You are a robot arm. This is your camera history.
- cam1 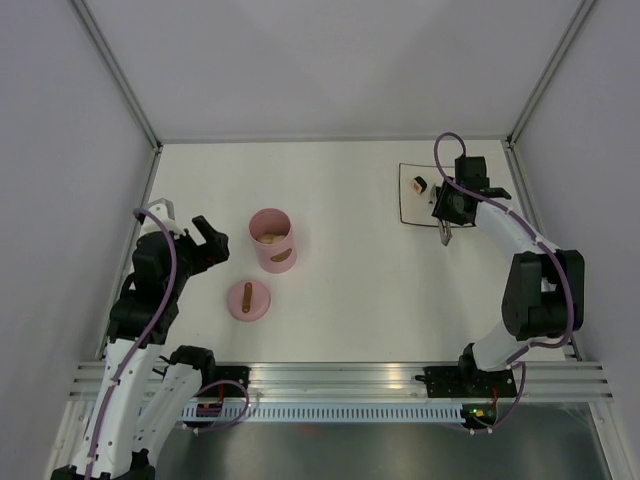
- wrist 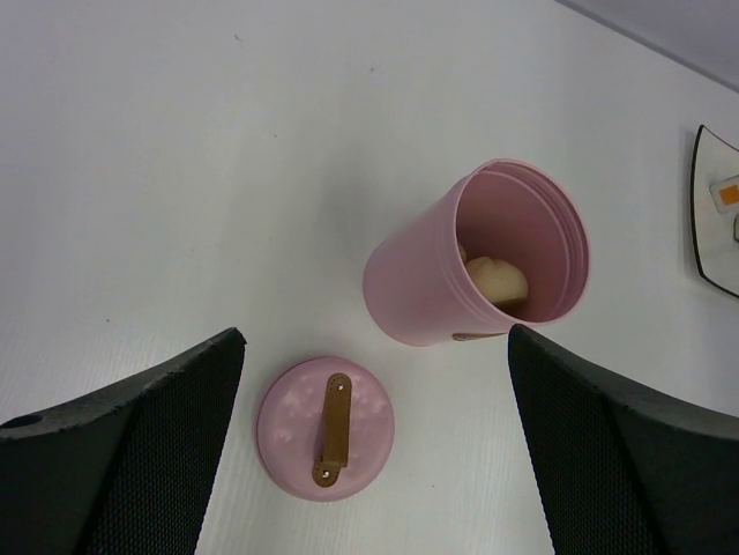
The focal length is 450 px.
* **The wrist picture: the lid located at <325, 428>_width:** 10.6cm.
